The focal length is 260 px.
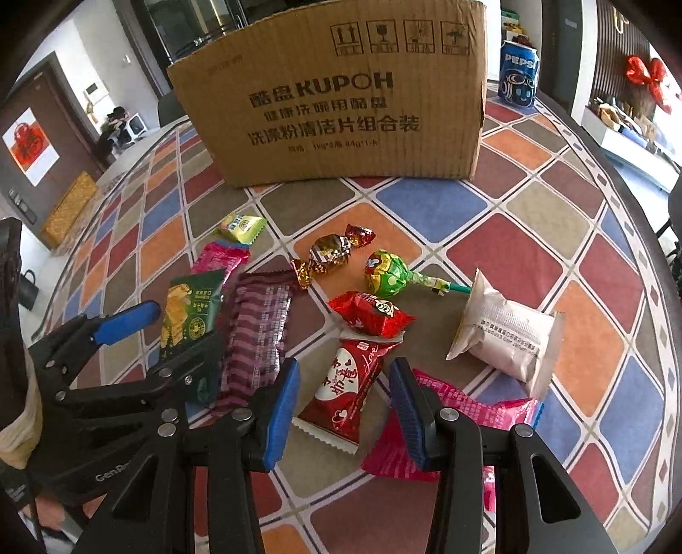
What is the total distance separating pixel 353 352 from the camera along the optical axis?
120mm

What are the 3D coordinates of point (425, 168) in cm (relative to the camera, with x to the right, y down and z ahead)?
(6.3, -9.8, 18.3)

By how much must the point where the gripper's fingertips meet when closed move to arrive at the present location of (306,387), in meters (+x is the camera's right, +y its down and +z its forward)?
(-0.022, 0.014, 0.005)

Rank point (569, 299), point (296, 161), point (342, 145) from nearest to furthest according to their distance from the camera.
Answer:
point (569, 299)
point (342, 145)
point (296, 161)

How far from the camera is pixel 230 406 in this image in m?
0.129

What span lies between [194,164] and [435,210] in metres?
0.351

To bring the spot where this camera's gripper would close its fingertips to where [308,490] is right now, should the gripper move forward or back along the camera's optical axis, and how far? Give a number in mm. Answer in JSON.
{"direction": "back", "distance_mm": 25}

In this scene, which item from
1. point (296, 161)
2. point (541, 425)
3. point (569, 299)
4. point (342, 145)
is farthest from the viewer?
point (296, 161)

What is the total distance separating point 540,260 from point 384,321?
12.1 cm

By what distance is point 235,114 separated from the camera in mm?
157

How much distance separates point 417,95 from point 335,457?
0.214 m

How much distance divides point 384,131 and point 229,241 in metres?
0.144

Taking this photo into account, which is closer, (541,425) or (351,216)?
(541,425)

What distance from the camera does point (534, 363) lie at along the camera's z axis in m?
0.098

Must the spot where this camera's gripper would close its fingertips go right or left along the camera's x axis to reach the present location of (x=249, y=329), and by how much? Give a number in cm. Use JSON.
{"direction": "left", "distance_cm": 5.7}

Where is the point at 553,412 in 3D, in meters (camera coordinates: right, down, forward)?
(0.112, 0.064, 0.097)

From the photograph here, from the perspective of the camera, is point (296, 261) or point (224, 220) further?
point (224, 220)

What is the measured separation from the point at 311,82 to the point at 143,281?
23.4 cm

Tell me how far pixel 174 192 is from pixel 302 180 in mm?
205

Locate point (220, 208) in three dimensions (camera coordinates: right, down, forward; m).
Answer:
(-0.124, -0.085, 0.232)

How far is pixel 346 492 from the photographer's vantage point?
0.333 feet

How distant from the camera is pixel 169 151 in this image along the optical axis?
1.332 feet

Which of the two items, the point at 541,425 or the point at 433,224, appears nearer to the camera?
the point at 541,425

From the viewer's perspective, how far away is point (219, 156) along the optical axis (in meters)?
0.196

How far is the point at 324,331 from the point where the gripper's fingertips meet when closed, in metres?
0.027

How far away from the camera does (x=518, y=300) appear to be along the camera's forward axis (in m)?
0.133

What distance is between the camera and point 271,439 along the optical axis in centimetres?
6.9
